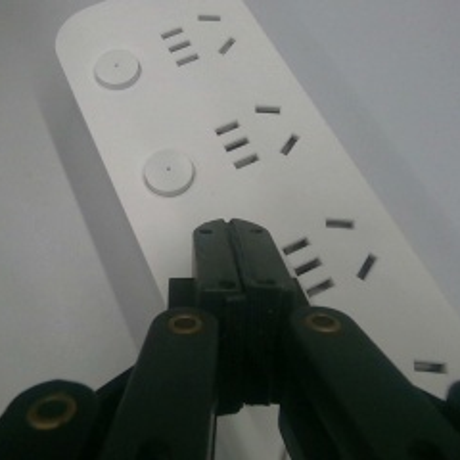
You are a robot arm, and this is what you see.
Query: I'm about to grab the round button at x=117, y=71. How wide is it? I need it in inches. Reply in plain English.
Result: From the image, the width of the round button at x=117, y=71 is estimated at 0.6 in.
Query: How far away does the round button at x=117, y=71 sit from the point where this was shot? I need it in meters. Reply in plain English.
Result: Relative to the camera, the round button at x=117, y=71 sits at a depth of 0.135 m.
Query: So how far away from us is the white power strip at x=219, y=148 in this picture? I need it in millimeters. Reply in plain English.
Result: The distance between the lens and the white power strip at x=219, y=148 is 126 mm.
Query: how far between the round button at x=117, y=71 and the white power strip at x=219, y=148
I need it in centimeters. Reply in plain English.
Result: A string stretched from the round button at x=117, y=71 to the white power strip at x=219, y=148 would measure 4.3 cm.
